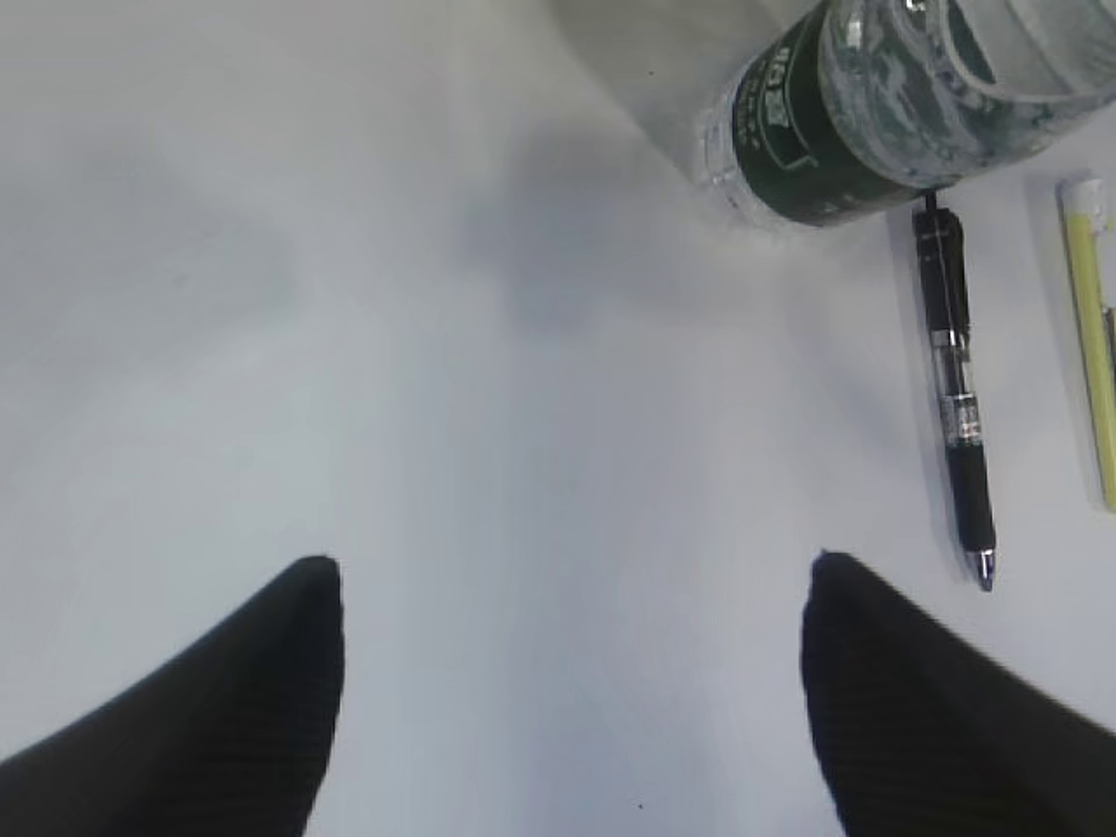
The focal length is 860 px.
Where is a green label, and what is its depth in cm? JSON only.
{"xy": [799, 166], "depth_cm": 22.8}
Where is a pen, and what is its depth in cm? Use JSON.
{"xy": [939, 234], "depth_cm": 30.3}
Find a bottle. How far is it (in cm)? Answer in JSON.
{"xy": [884, 100], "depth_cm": 18.7}
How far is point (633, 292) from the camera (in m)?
0.289
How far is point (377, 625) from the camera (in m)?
0.272
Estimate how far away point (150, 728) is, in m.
0.077
